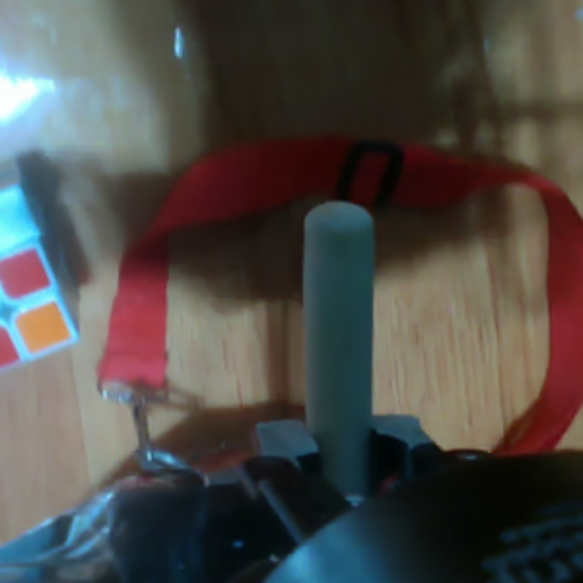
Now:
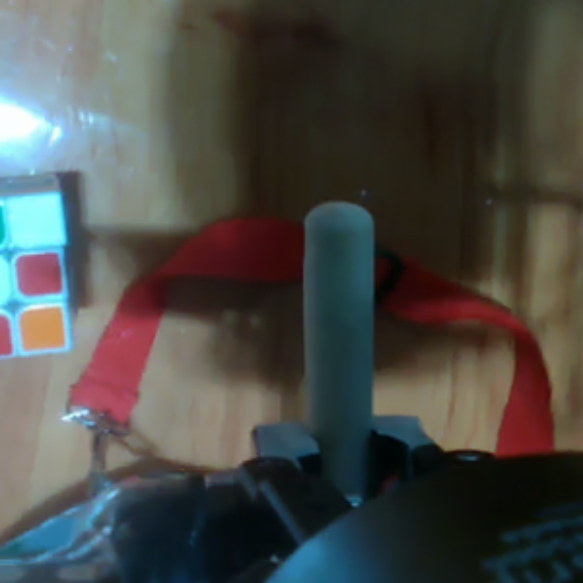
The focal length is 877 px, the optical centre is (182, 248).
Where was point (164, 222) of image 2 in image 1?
[142, 175]
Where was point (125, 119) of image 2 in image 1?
[72, 80]
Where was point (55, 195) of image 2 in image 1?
[15, 188]
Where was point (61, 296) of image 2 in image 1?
[51, 289]
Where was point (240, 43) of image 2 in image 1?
out of view
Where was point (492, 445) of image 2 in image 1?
[539, 307]
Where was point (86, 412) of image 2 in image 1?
[119, 386]
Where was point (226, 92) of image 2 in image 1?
[169, 21]
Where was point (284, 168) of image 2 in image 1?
[252, 84]
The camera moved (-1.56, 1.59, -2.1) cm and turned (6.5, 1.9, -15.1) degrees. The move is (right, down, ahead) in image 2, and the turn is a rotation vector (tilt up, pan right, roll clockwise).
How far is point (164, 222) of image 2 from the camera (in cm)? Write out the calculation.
Same point in image 1: (142, 175)
Lens distortion: small
Without the rotation = (142, 175) rotated by (-6.5, -1.9, 15.1) degrees = (121, 262)
Parallax in x = 121 - 164 = -43 px
Pixels from centre = 121 - 182 = -61 px
Depth = (focal length × move right - pixels from centre × move ahead) / parallax = (877 × (-1.56) - (-61) × (-2.1)) / (-43) = (-1368.12 - 128.1) / (-43) = -1496.22 / (-43) = 34.8 cm
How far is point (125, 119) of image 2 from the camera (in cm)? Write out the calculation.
Same point in image 1: (72, 80)
Lens distortion: small
Without the rotation = (72, 80) rotated by (-6.5, -1.9, 15.1) degrees = (79, 154)
Parallax in x = 79 - 125 = -46 px
Pixels from centre = 79 - 182 = -103 px
Depth = (focal length × move right - pixels from centre × move ahead) / parallax = (877 × (-1.56) - (-103) × (-2.1)) / (-46) = (-1368.12 - 216.3) / (-46) = -1584.42 / (-46) = 34.4 cm
